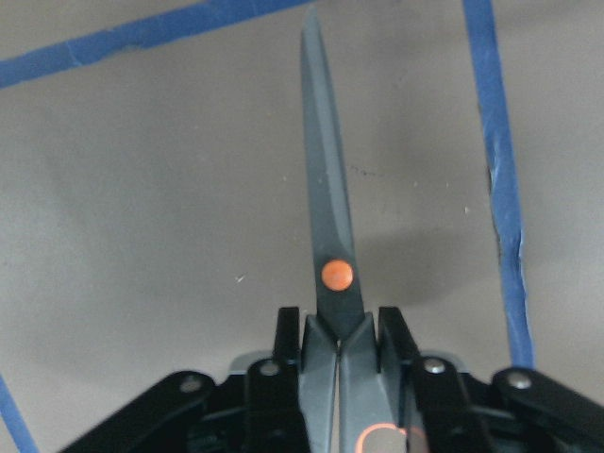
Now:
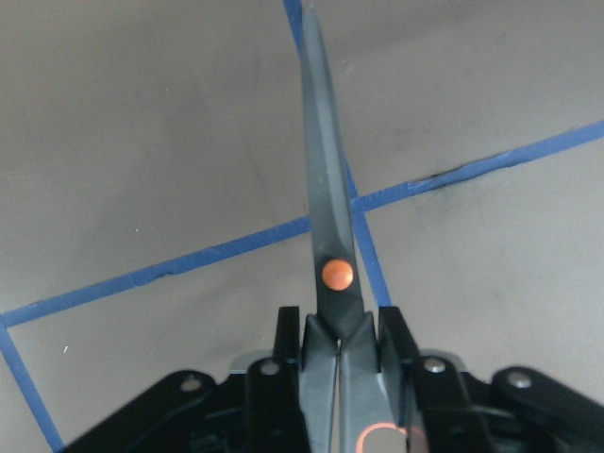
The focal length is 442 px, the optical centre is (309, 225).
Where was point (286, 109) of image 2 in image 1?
out of view
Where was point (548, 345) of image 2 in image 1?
out of view
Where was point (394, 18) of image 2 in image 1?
out of view
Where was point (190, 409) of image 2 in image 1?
on the gripper
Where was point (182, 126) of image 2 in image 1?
out of view
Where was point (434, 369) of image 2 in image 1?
on the gripper
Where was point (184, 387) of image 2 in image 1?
on the gripper
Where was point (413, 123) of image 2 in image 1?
out of view
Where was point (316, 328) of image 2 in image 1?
moved
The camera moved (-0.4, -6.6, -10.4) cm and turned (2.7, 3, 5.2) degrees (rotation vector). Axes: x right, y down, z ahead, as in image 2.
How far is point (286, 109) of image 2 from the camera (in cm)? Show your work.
Match in image 1: out of view, so can't triangulate
Estimated depth ≈ 24.9 cm
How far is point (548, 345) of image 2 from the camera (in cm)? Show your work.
Match in image 1: out of view, so can't triangulate
Estimated depth ≈ 28.6 cm
